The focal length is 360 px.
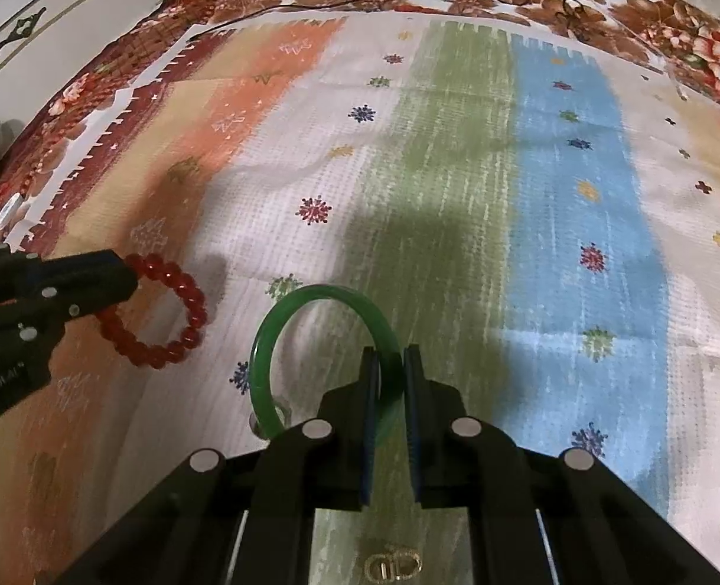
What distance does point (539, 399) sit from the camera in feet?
0.555

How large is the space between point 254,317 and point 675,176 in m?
0.372

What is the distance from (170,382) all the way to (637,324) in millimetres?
288

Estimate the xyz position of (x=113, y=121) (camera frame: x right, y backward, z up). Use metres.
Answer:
(-0.335, -0.358, 0.216)

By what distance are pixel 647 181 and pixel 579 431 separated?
0.222 meters

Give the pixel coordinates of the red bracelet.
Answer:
(172, 315)

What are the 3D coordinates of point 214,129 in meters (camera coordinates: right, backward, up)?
(-0.143, -0.304, 0.153)

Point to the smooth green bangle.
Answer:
(299, 330)

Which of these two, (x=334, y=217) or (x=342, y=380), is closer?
(x=342, y=380)

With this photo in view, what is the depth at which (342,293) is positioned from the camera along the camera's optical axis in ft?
0.452

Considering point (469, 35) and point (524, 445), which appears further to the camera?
point (469, 35)

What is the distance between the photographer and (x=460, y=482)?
0.068 m

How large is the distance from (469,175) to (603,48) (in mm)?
389

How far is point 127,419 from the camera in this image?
183 mm

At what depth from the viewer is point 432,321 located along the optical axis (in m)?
0.199

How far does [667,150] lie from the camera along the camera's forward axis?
24.2 cm

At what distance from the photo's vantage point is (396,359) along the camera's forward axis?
0.123 metres

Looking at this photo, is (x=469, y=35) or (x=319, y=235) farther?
(x=469, y=35)

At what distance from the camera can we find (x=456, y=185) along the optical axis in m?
0.241
